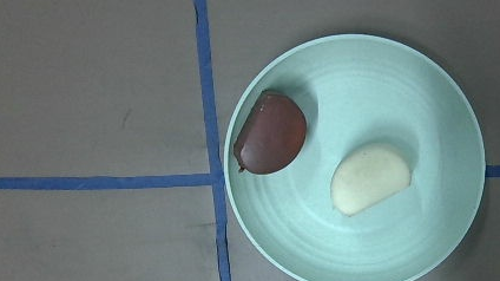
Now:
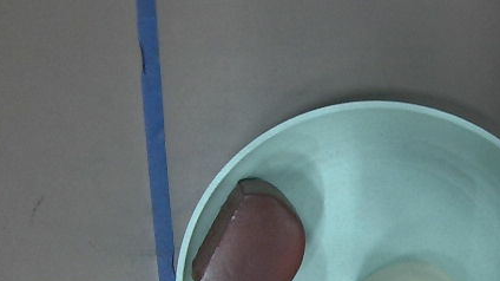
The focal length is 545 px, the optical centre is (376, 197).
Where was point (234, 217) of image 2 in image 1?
[261, 109]
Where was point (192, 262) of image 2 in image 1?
[234, 145]
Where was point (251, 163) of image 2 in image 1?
[270, 79]
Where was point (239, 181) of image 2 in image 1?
[263, 91]
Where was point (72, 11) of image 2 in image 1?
out of view
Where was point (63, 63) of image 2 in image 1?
[143, 18]
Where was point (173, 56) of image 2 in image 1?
[217, 11]
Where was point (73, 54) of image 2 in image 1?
[150, 13]
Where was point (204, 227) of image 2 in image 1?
[241, 121]
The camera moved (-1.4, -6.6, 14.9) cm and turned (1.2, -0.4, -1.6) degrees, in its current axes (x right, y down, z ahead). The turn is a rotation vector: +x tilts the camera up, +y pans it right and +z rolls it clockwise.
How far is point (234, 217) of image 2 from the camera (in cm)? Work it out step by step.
In image 1: (261, 109)
Lens distortion: small
Corrected for the turn = (261, 109) rotated by (-1.2, 0.4, 1.6) degrees = (268, 118)
Shift in y = 118 - 217 = -99 px
Pixels from centre = 118 - 197 = -79 px
Depth = (focal length * move down - pixels from centre * move ahead) / shift = (545 * (-6.6) - (-79) * 14.9) / (-99) = (-3597 - (-1177.1)) / (-99) = -2419.9 / (-99) = 24.4 cm
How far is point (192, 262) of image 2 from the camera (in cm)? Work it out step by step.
In image 1: (234, 145)
Lens distortion: small
Corrected for the turn = (234, 145) rotated by (-1.2, 0.4, 1.6) degrees = (240, 153)
Shift in y = 153 - 262 = -109 px
Pixels from centre = 153 - 197 = -44 px
Depth = (focal length * move down - pixels from centre * move ahead) / shift = (545 * (-6.6) - (-44) * 14.9) / (-109) = (-3597 - (-655.6)) / (-109) = -2941.4 / (-109) = 27.0 cm
